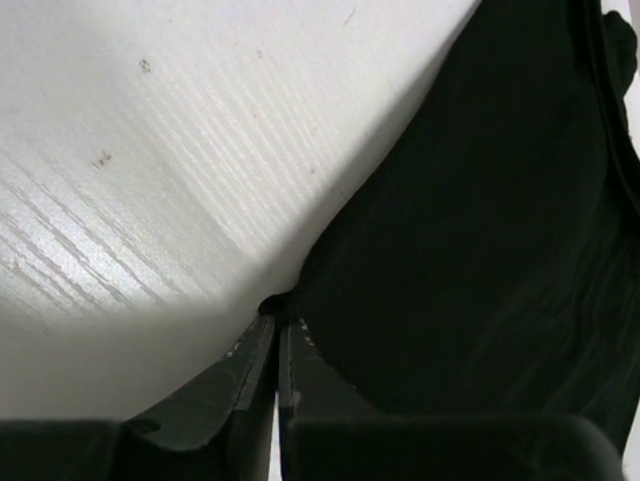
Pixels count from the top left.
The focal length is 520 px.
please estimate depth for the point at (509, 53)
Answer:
24.6 cm from the camera.
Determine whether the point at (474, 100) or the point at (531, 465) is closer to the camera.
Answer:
Closer: the point at (531, 465)
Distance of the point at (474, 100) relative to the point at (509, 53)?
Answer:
roughly 4.0 cm
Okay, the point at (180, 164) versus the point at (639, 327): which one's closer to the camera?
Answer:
The point at (180, 164) is nearer the lens.
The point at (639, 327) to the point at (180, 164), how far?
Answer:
Roughly 42.8 cm.
